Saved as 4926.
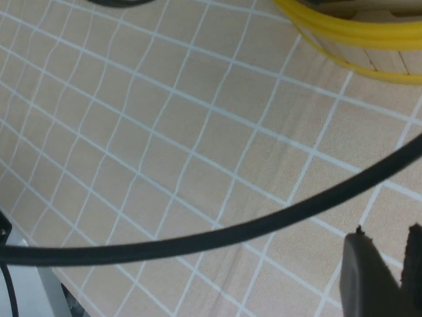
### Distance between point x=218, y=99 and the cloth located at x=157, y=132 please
about 7 centimetres

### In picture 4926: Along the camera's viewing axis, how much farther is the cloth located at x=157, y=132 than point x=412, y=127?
about 12 centimetres

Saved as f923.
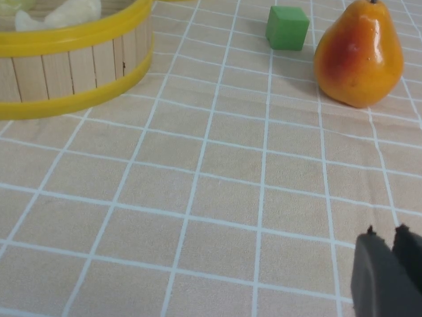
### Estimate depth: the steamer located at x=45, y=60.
about 29 centimetres

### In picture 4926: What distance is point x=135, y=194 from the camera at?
about 37 centimetres

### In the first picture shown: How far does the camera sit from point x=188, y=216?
about 33 centimetres

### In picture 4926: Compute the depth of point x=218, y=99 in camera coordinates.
about 33 centimetres

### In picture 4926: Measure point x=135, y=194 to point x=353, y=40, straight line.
about 23 centimetres

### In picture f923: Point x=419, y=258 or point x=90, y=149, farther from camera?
point x=90, y=149

